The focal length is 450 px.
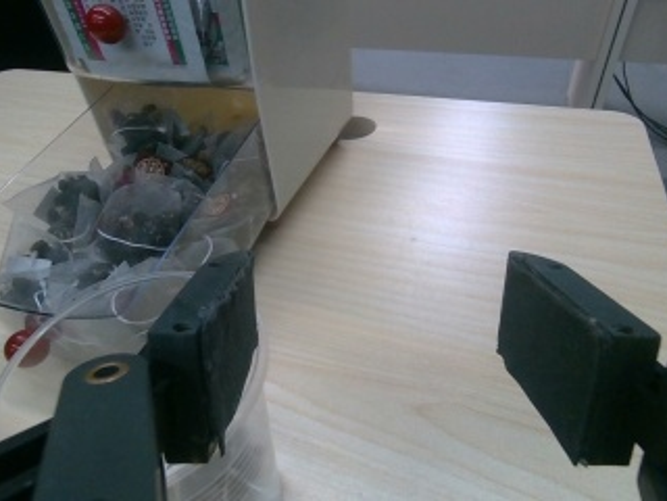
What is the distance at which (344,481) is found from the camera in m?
0.18

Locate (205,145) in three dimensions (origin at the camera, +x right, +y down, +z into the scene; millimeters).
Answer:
(-79, -65, 280)

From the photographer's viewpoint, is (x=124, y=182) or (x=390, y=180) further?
(x=390, y=180)

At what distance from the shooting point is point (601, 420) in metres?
0.07

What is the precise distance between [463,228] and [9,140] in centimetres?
45.1

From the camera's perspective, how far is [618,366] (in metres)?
0.07

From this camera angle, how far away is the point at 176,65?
230mm

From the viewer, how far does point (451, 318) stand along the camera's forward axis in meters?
0.24

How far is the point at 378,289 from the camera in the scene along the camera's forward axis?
26.1cm

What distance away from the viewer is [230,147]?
0.887 feet

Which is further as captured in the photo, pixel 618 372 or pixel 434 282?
pixel 434 282

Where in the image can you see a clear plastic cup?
(246, 451)

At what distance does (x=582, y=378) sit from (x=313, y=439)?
14.7 cm

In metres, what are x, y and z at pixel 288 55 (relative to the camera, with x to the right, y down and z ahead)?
(-0.026, -0.113, 0.261)

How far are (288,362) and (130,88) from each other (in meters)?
0.19

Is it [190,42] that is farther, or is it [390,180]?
[390,180]

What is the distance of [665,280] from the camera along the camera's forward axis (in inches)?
9.82

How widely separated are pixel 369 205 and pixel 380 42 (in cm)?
138.0
